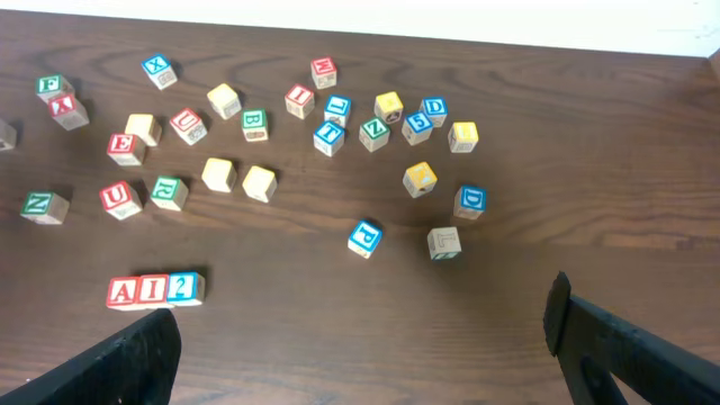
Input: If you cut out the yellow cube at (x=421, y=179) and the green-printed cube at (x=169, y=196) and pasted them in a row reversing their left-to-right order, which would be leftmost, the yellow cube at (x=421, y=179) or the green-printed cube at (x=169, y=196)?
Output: The yellow cube
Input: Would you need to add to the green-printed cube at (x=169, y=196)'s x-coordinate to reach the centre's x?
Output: Yes
